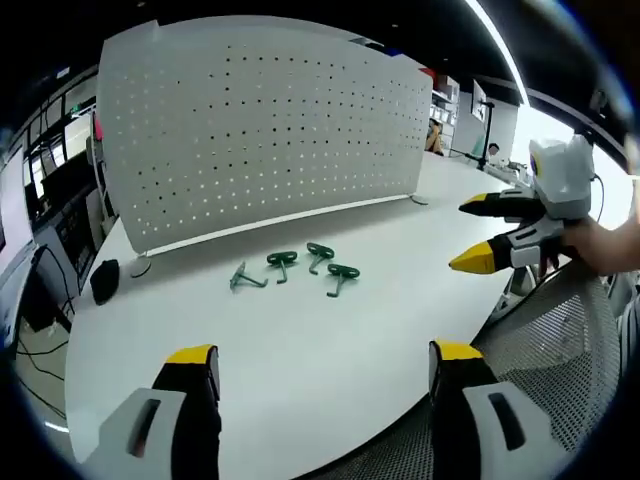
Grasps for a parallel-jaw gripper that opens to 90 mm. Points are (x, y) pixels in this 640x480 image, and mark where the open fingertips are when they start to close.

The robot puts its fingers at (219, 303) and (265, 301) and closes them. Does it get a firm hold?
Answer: No

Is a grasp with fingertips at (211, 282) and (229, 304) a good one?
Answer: No

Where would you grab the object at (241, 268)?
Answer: [[224, 282], [266, 280]]

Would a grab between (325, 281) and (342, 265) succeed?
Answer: Yes

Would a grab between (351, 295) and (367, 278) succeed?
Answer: No

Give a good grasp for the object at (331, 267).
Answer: [[319, 273], [366, 280]]

